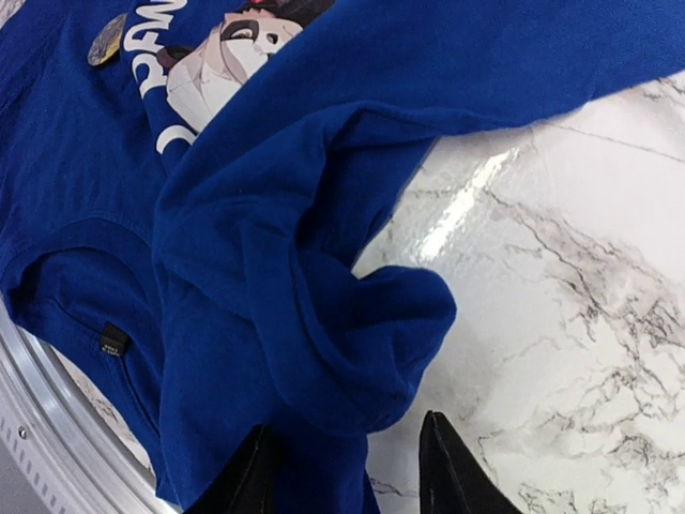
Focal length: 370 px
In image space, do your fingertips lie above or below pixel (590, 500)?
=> above
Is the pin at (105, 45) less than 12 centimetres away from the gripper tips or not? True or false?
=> false
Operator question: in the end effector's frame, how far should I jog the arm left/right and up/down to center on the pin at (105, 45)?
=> left by 14.5 centimetres; up by 12.9 centimetres
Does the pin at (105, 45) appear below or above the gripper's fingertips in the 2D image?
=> above
